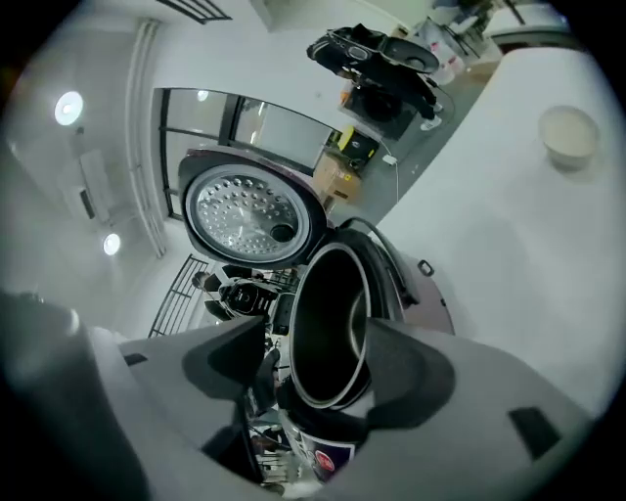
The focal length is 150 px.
In the comparison between point (302, 241) and point (383, 140), the closer to the camera is point (302, 241).
The distance between the lens and point (225, 250) is 12.4 inches.
Point (257, 249) and point (302, 241) are 4.4 inches apart.
Going straight from point (196, 234) to point (396, 132) covers 90.4 inches.
The estimated depth of point (257, 249) from the camera is 12.7 inches.
The photo places point (396, 132) at a depth of 57.7 inches.
The camera depth at point (196, 234) is 10.4 inches.
